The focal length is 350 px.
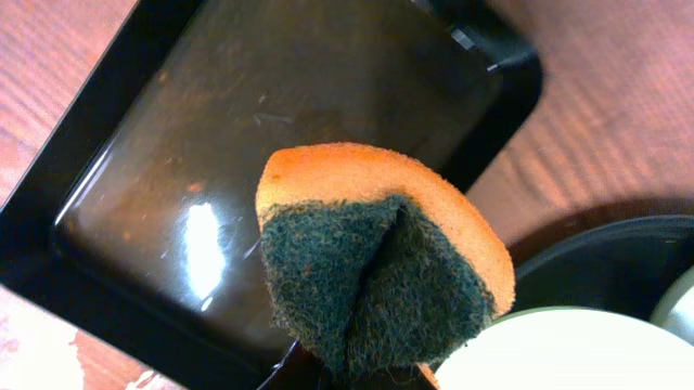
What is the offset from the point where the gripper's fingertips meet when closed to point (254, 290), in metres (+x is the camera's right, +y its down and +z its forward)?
(-0.064, 0.031, 0.142)

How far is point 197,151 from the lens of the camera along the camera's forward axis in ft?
0.711

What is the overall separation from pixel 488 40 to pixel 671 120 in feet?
0.504

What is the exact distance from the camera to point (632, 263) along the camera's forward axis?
0.252m

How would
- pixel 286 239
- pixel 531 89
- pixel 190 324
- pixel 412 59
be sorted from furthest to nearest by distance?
pixel 190 324 > pixel 412 59 > pixel 531 89 > pixel 286 239

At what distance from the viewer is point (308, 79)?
8.41 inches

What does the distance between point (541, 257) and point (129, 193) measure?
0.270 meters

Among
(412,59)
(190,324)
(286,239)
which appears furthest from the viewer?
(190,324)

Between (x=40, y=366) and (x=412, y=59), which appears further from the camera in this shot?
(x=40, y=366)

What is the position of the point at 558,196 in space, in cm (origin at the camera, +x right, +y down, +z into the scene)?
(14.7, 0.1, 24.7)

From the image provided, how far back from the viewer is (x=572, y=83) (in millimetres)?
232

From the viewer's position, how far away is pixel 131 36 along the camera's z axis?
0.173m

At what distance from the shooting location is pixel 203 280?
0.764 feet

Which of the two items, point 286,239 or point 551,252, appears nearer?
point 286,239

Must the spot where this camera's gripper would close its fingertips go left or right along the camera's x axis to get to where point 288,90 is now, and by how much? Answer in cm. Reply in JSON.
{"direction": "left", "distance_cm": 3.6}

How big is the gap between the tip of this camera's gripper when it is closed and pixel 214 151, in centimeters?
16.0

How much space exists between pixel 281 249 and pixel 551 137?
233 millimetres

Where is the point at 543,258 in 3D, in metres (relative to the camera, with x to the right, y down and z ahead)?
(0.130, 0.042, 0.235)

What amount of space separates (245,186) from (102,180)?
0.087m

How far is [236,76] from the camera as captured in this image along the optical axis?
21.0cm

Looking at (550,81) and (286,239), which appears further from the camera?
(550,81)

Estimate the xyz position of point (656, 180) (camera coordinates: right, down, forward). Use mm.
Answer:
(221, -11, 251)

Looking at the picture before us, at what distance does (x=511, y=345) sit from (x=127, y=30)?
289mm

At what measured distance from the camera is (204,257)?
0.755 ft

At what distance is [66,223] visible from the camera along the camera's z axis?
0.217 metres

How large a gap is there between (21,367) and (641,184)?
45.1 centimetres

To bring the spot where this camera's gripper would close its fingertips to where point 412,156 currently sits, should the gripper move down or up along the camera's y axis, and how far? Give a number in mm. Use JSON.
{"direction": "up", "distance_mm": 59}
